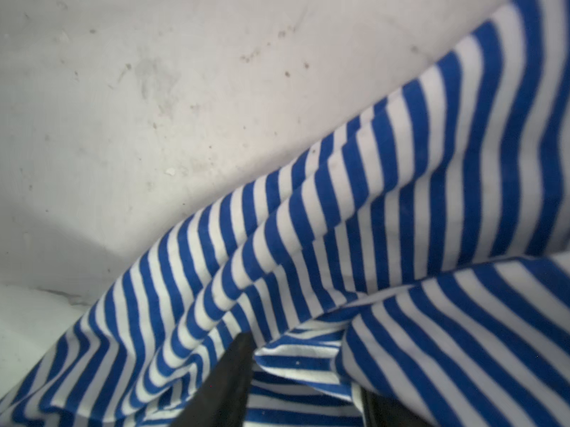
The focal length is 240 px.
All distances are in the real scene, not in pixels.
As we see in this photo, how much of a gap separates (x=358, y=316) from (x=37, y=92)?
16.8cm

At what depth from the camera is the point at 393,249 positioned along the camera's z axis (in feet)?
0.273

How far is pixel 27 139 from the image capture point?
0.128 m

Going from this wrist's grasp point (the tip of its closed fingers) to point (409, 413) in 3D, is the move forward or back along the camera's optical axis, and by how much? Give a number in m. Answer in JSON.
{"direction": "back", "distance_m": 0.039}

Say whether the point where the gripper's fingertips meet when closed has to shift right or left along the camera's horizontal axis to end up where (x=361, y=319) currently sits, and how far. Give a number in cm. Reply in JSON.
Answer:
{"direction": "right", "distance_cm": 1.9}

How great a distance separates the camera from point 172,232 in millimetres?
104

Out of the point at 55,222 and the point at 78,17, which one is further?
the point at 55,222

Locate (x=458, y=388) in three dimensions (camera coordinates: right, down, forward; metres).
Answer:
(0.044, 0.041, 0.058)

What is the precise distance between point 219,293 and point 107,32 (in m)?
0.109

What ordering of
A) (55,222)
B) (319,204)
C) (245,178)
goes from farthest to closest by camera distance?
(55,222)
(245,178)
(319,204)

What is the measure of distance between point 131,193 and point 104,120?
3.2 centimetres

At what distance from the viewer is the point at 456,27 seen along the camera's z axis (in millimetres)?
70

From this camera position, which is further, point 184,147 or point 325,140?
point 184,147

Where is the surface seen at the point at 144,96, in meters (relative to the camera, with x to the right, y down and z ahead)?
(-0.059, -0.047, 0.105)

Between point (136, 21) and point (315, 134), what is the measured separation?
8.3 centimetres

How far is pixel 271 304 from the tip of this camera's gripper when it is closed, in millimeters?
19

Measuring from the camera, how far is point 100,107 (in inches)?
4.42

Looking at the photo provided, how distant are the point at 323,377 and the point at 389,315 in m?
0.039

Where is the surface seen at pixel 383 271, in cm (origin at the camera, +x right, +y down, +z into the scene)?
(3.6, 2.0, 8.6)

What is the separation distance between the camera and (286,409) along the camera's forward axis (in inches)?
4.13

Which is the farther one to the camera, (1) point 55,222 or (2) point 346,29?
(1) point 55,222

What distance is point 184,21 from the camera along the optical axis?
9.3 cm

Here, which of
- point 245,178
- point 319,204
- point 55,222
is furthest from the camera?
point 55,222

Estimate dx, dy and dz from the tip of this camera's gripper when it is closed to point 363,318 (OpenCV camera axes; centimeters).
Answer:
(2.0, -1.5, -1.6)

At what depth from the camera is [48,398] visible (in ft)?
0.354

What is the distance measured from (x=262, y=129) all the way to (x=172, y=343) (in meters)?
0.086

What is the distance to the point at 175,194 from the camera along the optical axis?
0.114 meters
